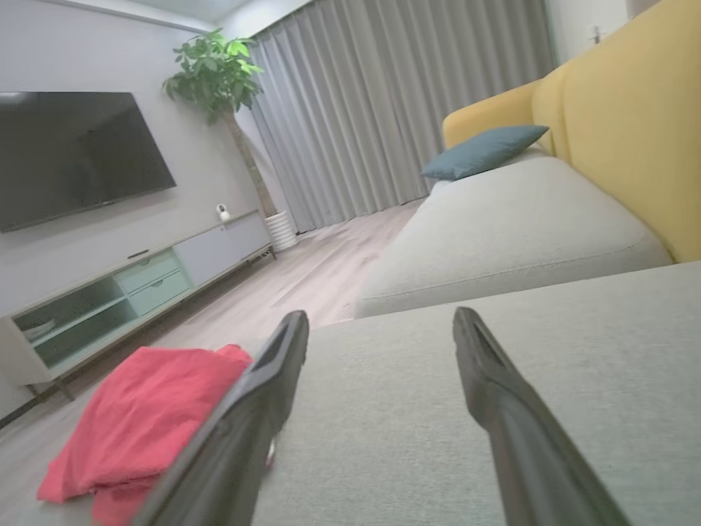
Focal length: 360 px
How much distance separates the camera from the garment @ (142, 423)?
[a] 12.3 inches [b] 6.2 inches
[a]
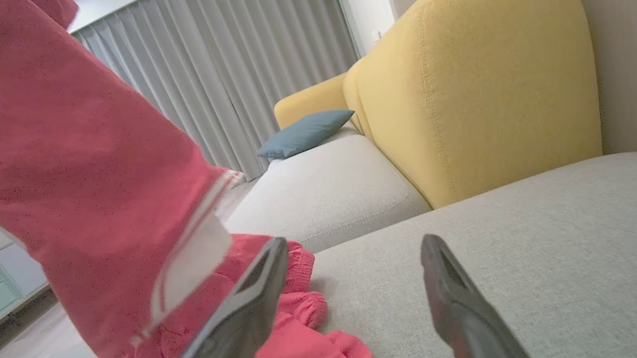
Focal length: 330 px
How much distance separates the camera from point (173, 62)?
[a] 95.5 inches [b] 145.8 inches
[b]
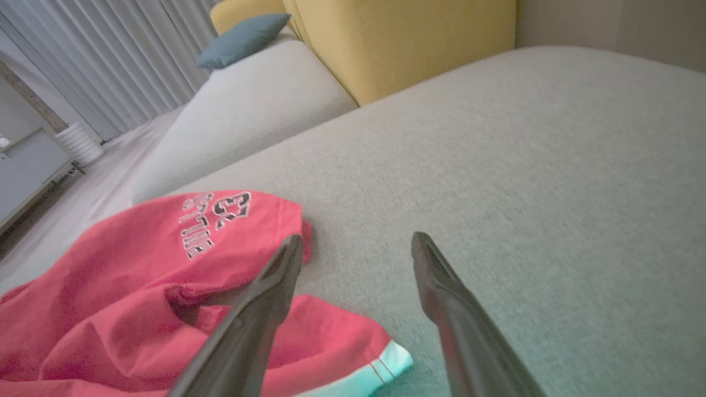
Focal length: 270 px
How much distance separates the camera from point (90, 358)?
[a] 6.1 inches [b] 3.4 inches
[a]
